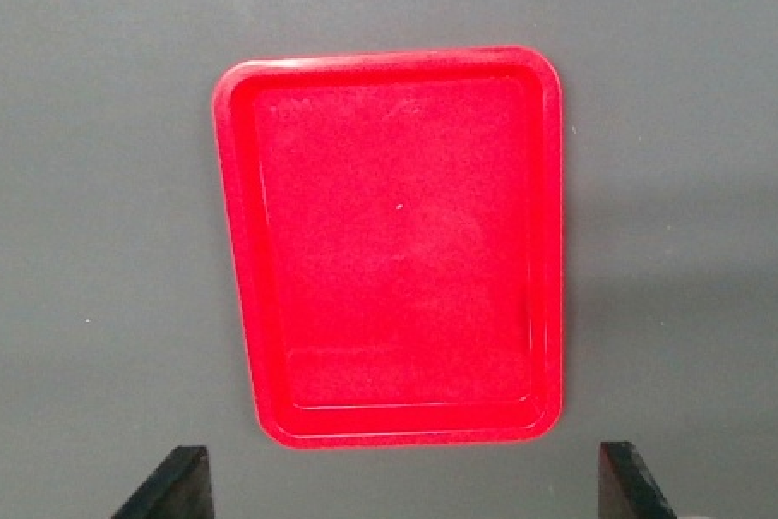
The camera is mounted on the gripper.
The camera sees the red tray at a depth of 54.2 cm.
Side to side, the width of the red tray is about 26.9 cm.
